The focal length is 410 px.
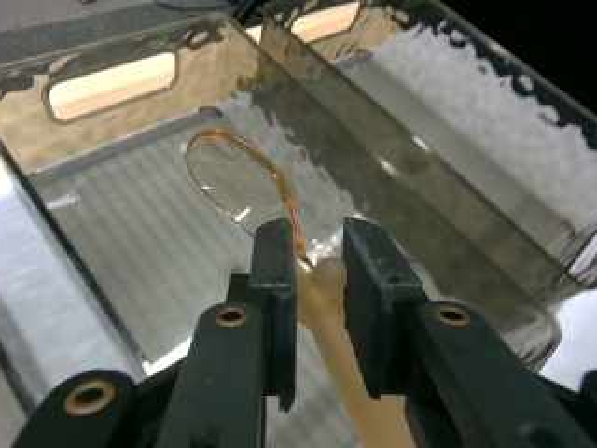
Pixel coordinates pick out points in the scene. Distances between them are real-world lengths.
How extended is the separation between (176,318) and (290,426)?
82 mm

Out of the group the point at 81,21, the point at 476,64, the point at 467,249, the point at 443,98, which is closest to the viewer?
the point at 467,249

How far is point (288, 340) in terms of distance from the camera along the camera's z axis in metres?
0.078

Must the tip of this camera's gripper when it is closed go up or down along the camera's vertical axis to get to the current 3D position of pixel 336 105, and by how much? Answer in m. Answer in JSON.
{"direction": "up", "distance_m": 0.084}

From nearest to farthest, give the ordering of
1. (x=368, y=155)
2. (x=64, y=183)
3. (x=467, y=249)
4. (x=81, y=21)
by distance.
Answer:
(x=467, y=249) < (x=368, y=155) < (x=64, y=183) < (x=81, y=21)

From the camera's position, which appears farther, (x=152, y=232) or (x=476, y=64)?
(x=476, y=64)

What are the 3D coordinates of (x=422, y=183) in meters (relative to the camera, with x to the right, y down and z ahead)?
(0.073, -0.024, 0.243)

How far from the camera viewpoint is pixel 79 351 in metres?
0.199

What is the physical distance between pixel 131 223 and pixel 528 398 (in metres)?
0.234

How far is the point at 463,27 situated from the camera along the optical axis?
332mm

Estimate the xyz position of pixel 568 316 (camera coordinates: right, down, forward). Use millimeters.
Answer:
(191, 66, 292)

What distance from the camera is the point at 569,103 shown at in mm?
303

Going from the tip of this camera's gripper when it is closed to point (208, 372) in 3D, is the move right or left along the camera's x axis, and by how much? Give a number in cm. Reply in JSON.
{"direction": "left", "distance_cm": 1.8}

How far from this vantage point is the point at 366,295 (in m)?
0.082

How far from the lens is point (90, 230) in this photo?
23.4 centimetres

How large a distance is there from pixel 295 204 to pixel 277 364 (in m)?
0.209

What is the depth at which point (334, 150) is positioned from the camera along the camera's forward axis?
0.242 metres

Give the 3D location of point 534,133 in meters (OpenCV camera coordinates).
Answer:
(0.189, -0.072, 0.329)

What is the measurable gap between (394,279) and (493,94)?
1.051 feet

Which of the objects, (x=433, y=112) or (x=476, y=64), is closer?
(x=476, y=64)

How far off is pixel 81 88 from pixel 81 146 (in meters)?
0.044

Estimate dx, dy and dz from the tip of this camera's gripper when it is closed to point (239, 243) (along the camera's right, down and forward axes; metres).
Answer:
(-0.043, 0.005, 0.142)

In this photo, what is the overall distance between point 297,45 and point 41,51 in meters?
1.377

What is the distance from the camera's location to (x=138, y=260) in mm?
232

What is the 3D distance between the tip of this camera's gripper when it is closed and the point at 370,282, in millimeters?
35

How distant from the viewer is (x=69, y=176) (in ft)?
0.822

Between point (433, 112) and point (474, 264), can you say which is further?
point (433, 112)
